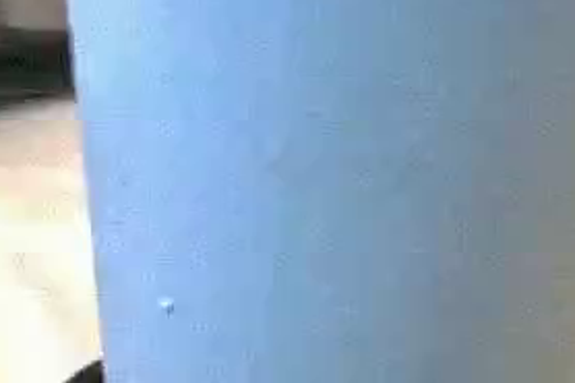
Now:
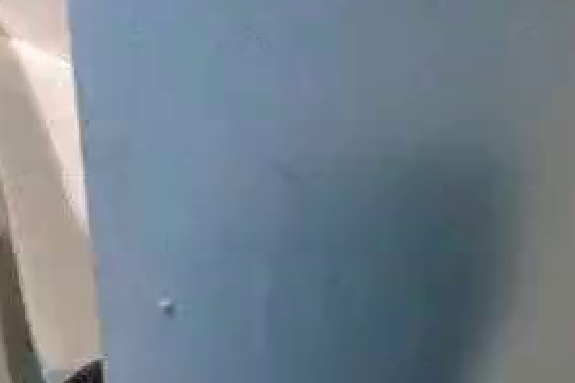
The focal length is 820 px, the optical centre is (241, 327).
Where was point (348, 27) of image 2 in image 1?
out of view
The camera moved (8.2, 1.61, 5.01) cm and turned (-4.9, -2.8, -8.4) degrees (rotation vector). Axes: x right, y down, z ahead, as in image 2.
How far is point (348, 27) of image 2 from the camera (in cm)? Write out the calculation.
Match in image 1: out of view, so can't triangulate
Estimated depth ≈ 4.1 cm
